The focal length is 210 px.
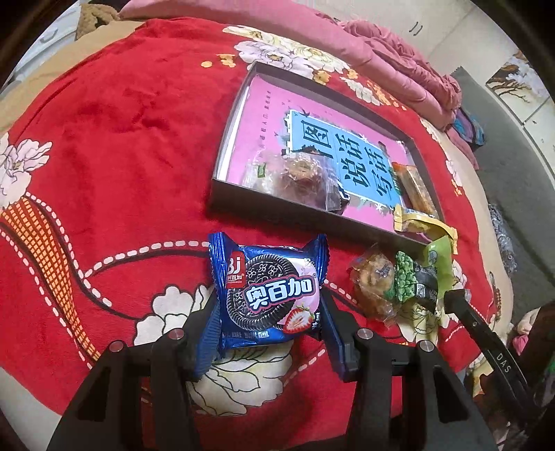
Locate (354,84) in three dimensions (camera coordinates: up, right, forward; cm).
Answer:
(31.0, 16.3, 32.9)

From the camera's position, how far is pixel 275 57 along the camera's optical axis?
0.278 m

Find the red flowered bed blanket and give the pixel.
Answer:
(121,156)

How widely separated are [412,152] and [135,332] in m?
0.440

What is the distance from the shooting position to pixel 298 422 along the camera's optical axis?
0.365ft

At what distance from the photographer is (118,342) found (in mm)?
63

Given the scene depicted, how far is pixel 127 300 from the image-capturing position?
10.0cm

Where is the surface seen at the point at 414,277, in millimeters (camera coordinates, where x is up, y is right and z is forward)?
(-34, 121, 154)

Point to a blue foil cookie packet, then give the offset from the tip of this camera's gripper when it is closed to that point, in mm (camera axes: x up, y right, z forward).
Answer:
[267, 295], offset (6, -3, -27)

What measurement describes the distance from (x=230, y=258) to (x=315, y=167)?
0.094 m

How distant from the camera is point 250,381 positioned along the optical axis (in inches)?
4.46

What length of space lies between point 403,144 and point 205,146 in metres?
0.340

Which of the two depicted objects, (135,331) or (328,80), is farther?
(328,80)

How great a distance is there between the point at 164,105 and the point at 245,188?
0.151 meters

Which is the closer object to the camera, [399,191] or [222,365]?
[222,365]

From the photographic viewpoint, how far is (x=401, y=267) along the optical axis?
0.536ft

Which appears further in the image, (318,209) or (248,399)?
(318,209)

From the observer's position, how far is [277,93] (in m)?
0.242

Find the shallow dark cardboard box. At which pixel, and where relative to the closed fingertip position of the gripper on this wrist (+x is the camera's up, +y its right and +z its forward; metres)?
[312,222], offset (0.047, 0.031, 0.034)

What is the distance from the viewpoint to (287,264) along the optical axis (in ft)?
0.360
